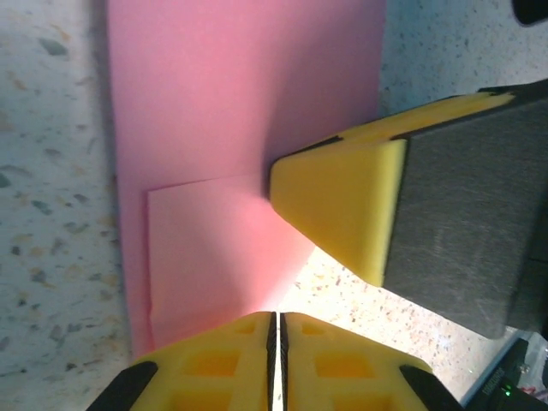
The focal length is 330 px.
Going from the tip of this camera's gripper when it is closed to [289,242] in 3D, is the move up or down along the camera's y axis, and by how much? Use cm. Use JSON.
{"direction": "up", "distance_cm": 2.1}

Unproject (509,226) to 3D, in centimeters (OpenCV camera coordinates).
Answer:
(5.2, 0.5, 7.3)

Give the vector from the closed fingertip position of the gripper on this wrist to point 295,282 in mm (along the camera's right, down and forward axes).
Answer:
(7, -6, 28)

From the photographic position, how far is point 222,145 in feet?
0.29

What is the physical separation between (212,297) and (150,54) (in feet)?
0.22

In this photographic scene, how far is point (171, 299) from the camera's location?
3.52 inches

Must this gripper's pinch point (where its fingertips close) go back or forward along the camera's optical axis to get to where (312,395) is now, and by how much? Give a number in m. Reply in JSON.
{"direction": "back", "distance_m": 0.040}

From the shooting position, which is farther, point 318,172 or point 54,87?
point 318,172

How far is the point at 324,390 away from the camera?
5.4 centimetres

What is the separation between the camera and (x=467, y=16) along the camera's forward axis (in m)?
0.15

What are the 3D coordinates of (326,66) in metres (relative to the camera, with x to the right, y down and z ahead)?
(0.017, -0.044, 0.106)

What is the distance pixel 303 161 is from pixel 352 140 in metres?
0.01

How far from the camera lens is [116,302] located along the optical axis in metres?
0.08

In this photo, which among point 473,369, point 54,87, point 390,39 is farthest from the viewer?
point 473,369

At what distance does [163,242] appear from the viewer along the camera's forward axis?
8.4cm

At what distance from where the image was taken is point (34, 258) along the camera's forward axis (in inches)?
2.66

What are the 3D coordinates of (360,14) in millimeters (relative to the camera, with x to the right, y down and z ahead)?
(29, -64, 110)

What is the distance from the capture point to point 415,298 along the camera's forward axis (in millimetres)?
80

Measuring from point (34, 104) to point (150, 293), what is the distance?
1.94 inches

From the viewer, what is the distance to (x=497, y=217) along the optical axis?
0.07m

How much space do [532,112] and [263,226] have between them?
0.07m

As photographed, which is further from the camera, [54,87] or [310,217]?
[310,217]

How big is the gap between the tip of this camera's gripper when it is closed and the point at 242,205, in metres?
0.04

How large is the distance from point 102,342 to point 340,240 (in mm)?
63

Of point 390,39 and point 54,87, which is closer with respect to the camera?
point 54,87

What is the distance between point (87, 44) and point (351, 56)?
0.264 feet

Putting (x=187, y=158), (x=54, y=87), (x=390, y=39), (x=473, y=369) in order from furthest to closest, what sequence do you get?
(x=473, y=369), (x=390, y=39), (x=187, y=158), (x=54, y=87)
